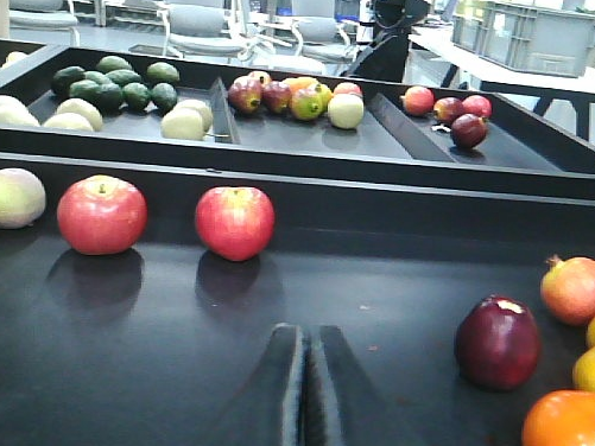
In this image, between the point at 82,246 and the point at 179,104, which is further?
the point at 179,104

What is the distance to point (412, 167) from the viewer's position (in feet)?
3.124

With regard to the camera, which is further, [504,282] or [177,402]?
[504,282]

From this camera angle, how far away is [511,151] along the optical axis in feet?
4.514

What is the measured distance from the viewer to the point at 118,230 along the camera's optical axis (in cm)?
67.8

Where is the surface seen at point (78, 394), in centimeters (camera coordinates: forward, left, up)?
(49.5, 18.2, -14.3)

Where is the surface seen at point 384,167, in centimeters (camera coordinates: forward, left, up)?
(94.7, -14.0, 8.9)

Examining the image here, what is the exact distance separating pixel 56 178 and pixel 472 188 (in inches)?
25.11

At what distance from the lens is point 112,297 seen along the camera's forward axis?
24.90 inches

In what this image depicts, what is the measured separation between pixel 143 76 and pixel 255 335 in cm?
109.2

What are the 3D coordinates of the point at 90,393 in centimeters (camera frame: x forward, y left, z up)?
(49.7, 17.2, -14.3)

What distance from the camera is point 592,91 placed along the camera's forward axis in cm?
206.6

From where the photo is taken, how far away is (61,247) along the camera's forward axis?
715mm

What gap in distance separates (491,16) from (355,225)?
1.853 meters

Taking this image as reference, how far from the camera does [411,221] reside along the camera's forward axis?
0.863m

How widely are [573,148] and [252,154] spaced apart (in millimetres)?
735

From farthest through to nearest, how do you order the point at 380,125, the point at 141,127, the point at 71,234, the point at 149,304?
1. the point at 380,125
2. the point at 141,127
3. the point at 71,234
4. the point at 149,304

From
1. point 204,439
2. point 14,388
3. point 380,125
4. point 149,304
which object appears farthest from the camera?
point 380,125

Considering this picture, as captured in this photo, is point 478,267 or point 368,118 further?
point 368,118

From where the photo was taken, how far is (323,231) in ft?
2.800

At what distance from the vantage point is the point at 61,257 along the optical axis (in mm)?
693

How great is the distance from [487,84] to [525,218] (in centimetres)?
127.5

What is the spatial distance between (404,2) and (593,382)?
2.110 m
